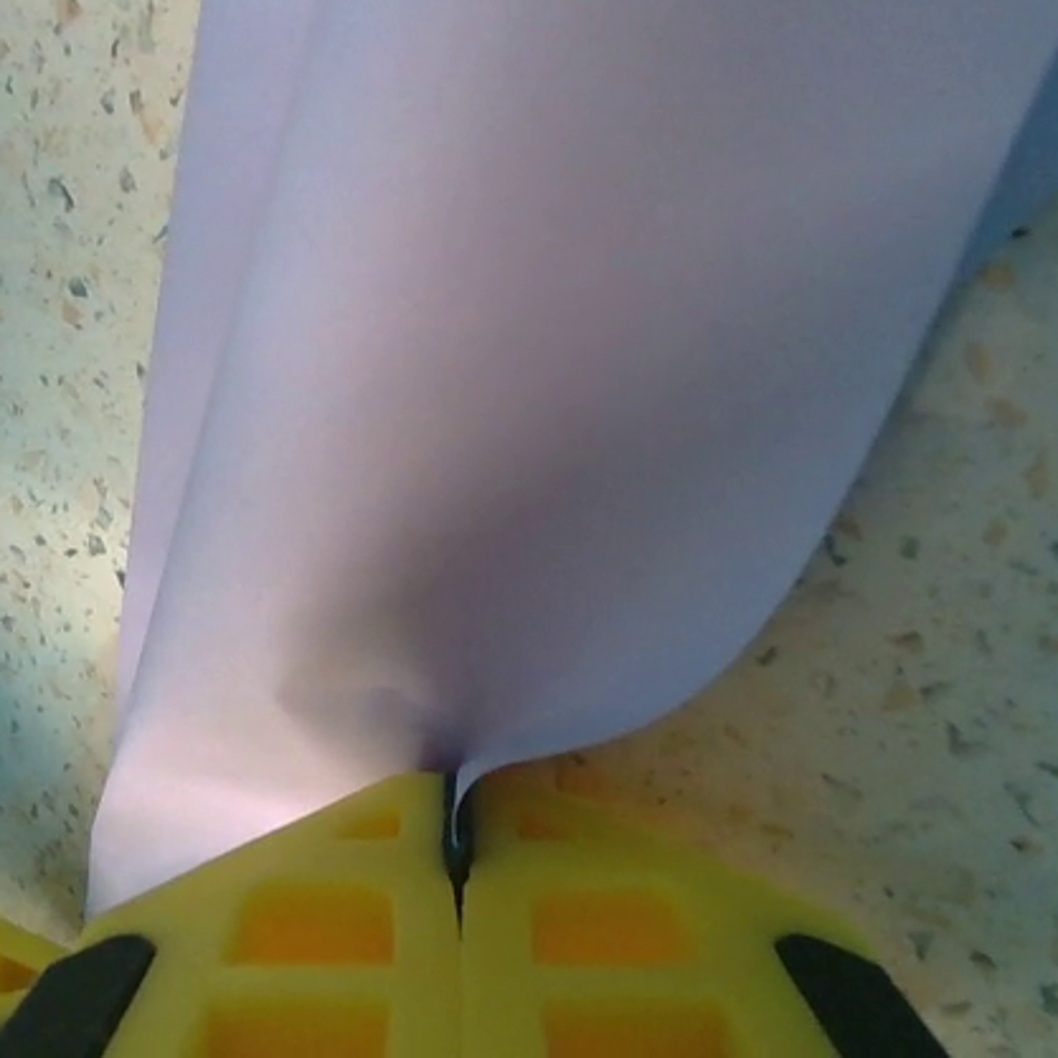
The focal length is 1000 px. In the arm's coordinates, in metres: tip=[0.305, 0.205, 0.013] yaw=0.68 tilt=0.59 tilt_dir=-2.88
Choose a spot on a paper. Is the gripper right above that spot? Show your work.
Paper: pixel (592, 156)
Going straight down, the gripper lands at: (494, 797)
Error right in the image ≈ 0.012 m
Error up in the image ≈ 0.060 m
Image right, in the arm's axes = (cos(yaw), sin(yaw)) = (cos(0.68), sin(0.68)) = (0.778, 0.629)
Image up, in the arm's axes = (-sin(yaw), cos(yaw)) = (-0.629, 0.778)
Move = error right × image right + error up × image up = 0.012 × (0.778, 0.629) + 0.060 × (-0.629, 0.778) = (-0.028, 0.054) m
Goal = tip + move = (0.305, 0.205) + (-0.028, 0.054) = (0.277, 0.259) m
Length of the move = √((-0.028)² + 0.054²) = 0.061 m
Lined up (within 0.02 m)? 0.061 ≥ 0.02, so no
